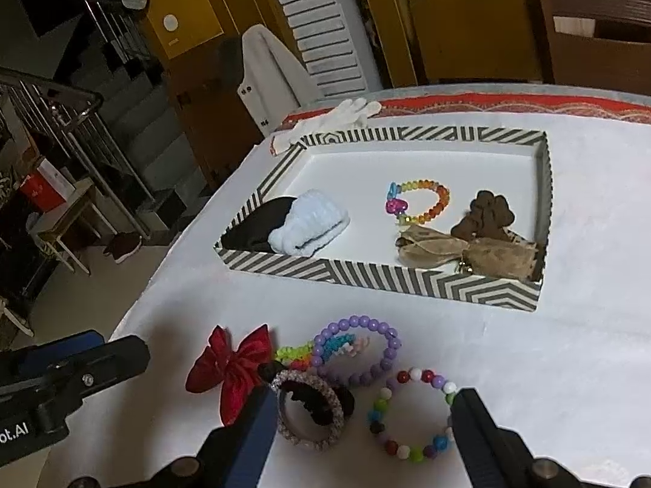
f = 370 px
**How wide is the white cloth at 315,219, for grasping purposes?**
About 5.0 centimeters.

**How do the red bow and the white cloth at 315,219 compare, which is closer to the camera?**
The red bow.

